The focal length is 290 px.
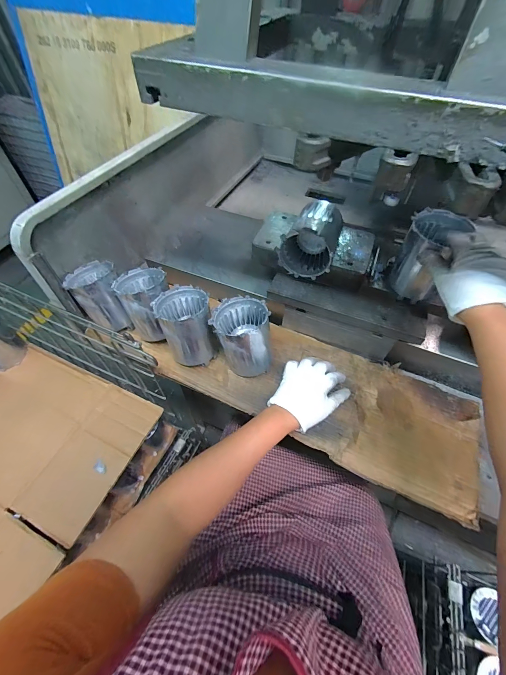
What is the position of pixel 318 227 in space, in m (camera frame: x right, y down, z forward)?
(0.114, -0.191, 0.503)

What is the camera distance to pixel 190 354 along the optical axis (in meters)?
0.520

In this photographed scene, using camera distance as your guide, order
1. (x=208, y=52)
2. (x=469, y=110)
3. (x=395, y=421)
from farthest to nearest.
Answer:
(x=395, y=421), (x=208, y=52), (x=469, y=110)

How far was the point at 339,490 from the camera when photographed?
60.1 cm

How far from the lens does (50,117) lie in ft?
4.485

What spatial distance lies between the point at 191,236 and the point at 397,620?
31.24 inches

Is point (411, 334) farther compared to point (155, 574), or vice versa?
point (411, 334)

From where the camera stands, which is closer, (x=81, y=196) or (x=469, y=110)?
(x=469, y=110)

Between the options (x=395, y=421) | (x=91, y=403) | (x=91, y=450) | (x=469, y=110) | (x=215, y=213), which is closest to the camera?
(x=469, y=110)

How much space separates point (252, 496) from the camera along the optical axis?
21.24 inches

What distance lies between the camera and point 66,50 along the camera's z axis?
1209 mm

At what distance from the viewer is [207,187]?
2.868 feet

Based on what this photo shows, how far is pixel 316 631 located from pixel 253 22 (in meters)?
0.550

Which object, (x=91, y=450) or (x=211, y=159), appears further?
(x=211, y=159)

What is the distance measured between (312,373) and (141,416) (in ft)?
1.265

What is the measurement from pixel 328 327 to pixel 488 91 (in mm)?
372

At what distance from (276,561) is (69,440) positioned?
471 mm

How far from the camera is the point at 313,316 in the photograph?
55.5cm

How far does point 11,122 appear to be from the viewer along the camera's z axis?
1479mm

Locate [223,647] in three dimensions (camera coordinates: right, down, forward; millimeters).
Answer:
(-23, 243, 228)

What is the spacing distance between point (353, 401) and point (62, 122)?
180.5 centimetres

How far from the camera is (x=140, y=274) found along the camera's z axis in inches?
22.32

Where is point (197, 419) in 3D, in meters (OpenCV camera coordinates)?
(-0.237, 0.349, 1.241)
